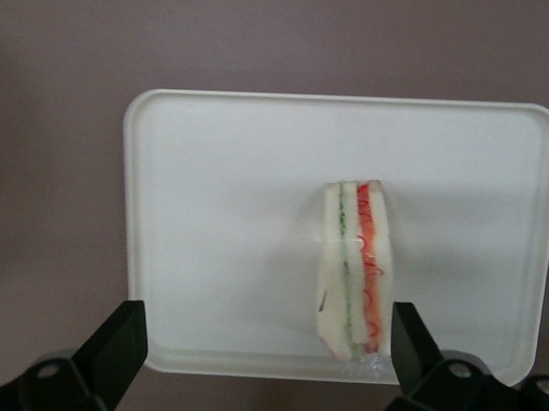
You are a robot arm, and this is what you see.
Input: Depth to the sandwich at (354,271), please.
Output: 32.5 cm
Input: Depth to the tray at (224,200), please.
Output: 37.9 cm
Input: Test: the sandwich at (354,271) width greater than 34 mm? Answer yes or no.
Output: yes
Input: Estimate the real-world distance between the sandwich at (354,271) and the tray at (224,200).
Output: 13.4 cm
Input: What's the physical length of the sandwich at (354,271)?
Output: 14.6 cm
